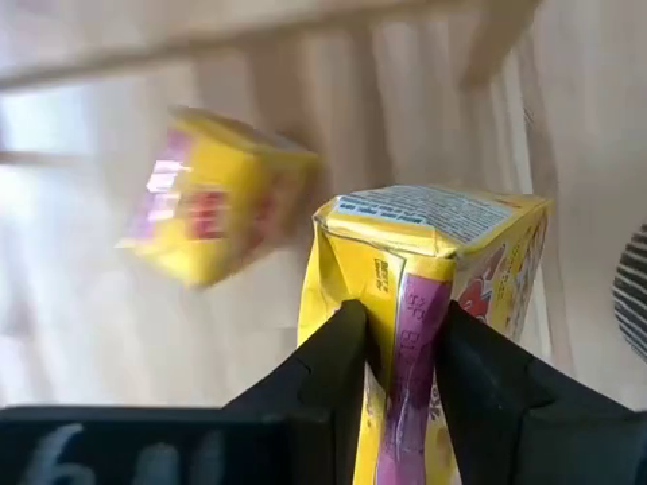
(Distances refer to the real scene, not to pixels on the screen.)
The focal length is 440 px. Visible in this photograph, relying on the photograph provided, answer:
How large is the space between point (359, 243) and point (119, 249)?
30.7 centimetres

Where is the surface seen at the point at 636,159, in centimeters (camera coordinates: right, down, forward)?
(19.6, -5.2, 25.5)

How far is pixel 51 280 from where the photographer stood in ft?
1.219

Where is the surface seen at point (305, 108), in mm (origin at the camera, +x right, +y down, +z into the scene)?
(-12, -92, 304)

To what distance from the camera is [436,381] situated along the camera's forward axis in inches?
3.69

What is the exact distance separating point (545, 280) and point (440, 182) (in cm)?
9.7

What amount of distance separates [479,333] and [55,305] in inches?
15.05

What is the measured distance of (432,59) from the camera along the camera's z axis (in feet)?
0.916

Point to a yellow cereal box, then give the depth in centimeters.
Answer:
(436, 291), 8.2 centimeters

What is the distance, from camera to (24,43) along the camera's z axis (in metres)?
0.349

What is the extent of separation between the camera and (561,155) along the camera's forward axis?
0.874 ft

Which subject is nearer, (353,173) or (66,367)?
(353,173)

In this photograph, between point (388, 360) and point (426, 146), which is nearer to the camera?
point (388, 360)

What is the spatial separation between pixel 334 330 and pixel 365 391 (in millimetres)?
21

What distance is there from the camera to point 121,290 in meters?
0.356

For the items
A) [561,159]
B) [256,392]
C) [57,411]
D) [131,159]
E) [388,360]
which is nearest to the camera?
[57,411]

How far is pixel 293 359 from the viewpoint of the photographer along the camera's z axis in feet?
0.241

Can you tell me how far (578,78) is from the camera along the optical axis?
258 mm
